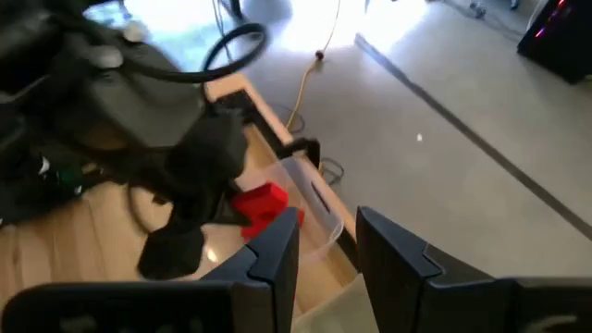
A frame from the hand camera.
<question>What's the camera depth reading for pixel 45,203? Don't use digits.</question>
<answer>forty-six centimetres</answer>
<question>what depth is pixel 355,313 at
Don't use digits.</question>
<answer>forty centimetres</answer>
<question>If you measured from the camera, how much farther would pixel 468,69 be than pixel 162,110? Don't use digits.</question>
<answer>one hundred ninety-nine centimetres</answer>
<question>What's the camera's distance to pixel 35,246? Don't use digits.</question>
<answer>forty-four centimetres</answer>
